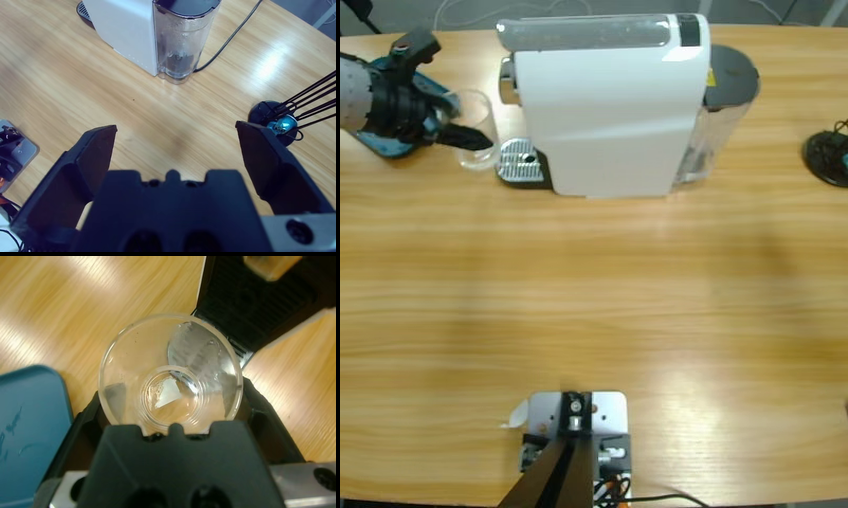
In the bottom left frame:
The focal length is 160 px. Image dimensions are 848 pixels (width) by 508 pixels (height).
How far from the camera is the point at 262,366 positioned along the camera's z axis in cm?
19.9

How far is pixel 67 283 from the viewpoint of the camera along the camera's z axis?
0.212 metres

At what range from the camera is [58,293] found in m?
0.211

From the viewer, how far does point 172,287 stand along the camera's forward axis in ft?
0.685

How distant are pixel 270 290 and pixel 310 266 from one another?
0.091 ft

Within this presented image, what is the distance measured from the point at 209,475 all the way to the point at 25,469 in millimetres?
258

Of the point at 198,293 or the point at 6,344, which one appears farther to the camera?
the point at 6,344

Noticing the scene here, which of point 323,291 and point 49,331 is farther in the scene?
point 49,331

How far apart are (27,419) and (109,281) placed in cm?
21.3

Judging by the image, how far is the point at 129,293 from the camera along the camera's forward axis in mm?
209

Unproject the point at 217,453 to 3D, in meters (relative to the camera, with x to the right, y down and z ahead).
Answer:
(0.014, 0.019, 0.048)

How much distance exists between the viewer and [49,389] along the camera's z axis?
0.653ft

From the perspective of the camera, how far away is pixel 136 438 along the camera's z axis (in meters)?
0.054

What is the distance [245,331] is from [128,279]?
17.0 cm

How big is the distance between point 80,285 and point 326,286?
262mm

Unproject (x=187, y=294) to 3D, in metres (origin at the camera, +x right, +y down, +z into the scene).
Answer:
(0.021, -0.130, 0.208)

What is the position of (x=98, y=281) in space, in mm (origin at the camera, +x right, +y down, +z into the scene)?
(-100, -152, 211)

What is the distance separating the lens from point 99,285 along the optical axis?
21.1 cm

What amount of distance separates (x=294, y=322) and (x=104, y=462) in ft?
0.481

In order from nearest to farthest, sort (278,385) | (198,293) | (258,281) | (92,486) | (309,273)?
(92,486) → (309,273) → (258,281) → (198,293) → (278,385)

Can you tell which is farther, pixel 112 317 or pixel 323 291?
pixel 112 317

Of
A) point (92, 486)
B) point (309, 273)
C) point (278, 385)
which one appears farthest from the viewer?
point (278, 385)

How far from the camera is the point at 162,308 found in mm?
207
